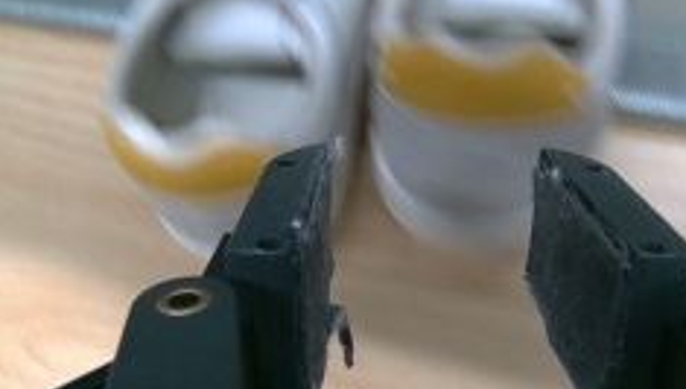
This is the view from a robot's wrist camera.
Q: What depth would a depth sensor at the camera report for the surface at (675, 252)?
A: about 7.1 centimetres
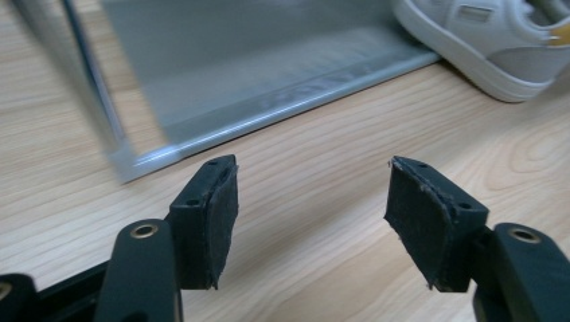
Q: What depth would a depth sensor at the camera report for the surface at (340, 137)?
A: about 20.4 centimetres
